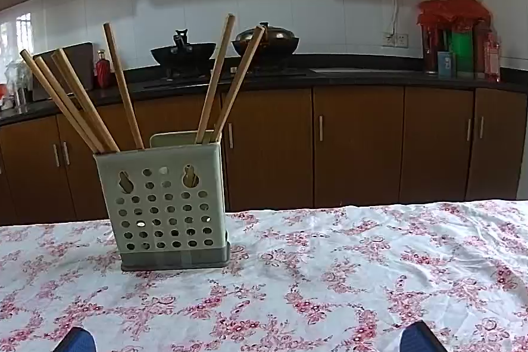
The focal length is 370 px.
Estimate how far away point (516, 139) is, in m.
1.518
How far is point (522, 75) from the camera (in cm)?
142.2
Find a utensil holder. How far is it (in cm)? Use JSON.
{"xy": [165, 192], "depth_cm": 38.2}
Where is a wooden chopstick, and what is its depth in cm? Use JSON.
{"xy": [201, 130], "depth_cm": 35.2}
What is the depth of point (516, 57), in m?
1.455
